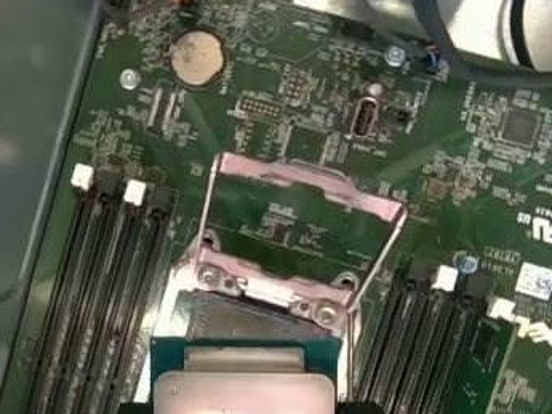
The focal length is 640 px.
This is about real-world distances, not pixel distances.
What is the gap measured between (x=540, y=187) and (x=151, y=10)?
159 mm

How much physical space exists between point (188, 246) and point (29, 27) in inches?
4.04

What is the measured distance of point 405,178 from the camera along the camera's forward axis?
24.6 cm

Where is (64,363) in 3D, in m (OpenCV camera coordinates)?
(-0.084, 0.063, 0.248)

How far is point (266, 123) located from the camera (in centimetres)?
24.4

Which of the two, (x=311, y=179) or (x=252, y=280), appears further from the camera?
(x=252, y=280)

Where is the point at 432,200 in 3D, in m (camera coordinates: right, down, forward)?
(0.059, -0.003, 0.247)

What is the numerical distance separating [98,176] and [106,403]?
91 mm

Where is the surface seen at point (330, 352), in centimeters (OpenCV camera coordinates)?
(1.3, 3.6, 16.3)

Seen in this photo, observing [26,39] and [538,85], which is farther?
[538,85]

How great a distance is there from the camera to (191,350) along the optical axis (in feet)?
0.509

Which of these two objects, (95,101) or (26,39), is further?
(95,101)

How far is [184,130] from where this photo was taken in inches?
9.59

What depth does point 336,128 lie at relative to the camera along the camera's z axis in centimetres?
24.5

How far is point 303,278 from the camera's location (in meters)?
0.243

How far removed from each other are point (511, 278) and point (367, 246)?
55mm

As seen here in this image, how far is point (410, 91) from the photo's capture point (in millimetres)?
244

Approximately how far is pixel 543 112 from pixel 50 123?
0.597 ft

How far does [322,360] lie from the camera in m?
0.162

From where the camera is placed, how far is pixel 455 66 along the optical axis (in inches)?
8.66

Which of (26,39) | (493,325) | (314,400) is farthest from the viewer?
(493,325)

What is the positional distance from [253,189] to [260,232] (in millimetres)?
17

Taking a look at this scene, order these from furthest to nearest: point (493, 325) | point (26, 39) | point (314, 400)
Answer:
1. point (493, 325)
2. point (26, 39)
3. point (314, 400)
